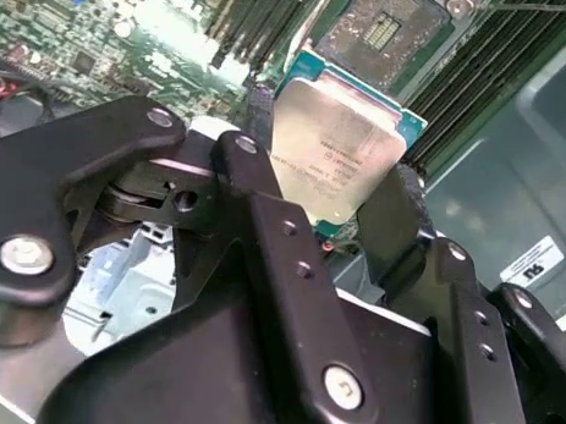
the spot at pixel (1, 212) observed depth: 0.065 m
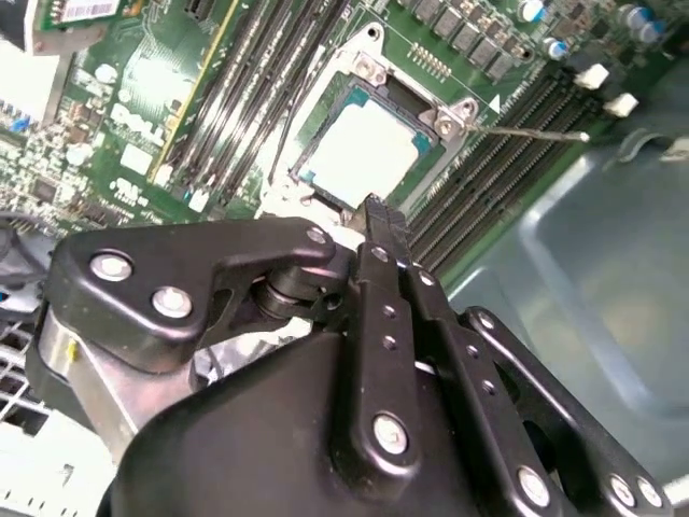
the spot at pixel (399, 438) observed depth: 0.061 m
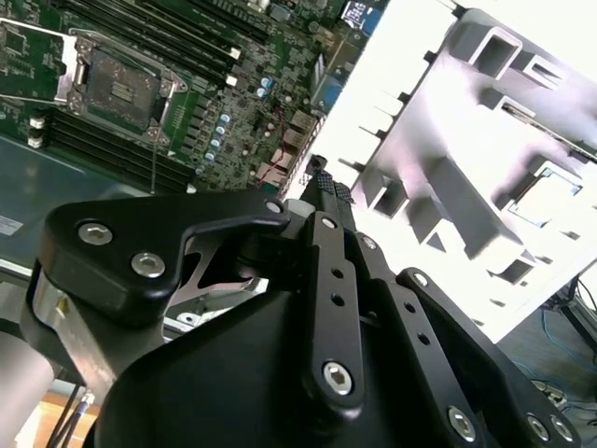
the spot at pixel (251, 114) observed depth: 0.336 m
